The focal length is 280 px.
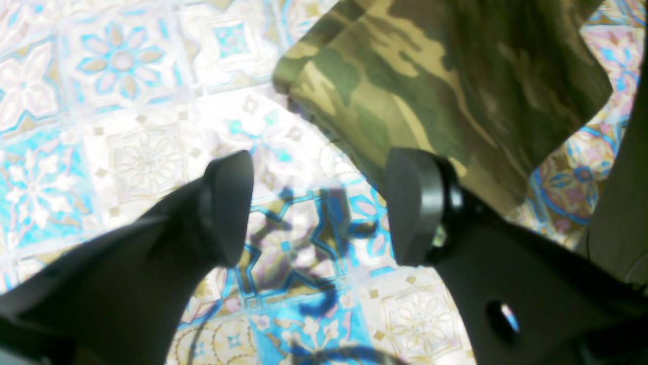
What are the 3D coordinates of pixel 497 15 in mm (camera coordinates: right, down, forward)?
(142, -143, 230)

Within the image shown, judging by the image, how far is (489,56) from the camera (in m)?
0.23

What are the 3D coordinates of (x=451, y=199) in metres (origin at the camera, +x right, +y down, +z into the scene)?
(0.033, 0.004, 0.074)

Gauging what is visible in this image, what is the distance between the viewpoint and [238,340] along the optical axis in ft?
0.71

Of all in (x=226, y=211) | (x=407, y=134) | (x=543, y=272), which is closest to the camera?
(x=543, y=272)

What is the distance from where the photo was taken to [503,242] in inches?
2.41

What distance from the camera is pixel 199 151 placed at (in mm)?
222

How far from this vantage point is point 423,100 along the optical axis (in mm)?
201

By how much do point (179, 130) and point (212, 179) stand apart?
174 millimetres

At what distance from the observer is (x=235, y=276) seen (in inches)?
8.53

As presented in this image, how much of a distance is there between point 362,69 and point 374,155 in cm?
6.4

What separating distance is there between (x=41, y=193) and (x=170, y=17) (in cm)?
17.3

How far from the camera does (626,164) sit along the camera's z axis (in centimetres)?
23.4

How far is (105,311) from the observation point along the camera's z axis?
0.05 meters

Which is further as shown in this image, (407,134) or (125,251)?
(407,134)

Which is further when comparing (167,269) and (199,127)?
(199,127)

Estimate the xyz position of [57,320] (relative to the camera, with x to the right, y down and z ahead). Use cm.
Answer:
(-4.4, 2.2, 4.3)

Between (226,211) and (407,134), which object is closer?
(226,211)

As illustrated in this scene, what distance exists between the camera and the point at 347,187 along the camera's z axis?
22.8 centimetres

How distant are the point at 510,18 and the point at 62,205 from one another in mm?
394

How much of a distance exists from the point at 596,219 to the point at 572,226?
0.075ft

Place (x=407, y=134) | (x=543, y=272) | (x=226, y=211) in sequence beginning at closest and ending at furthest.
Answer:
(x=543, y=272) → (x=226, y=211) → (x=407, y=134)

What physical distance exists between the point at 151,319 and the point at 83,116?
233mm
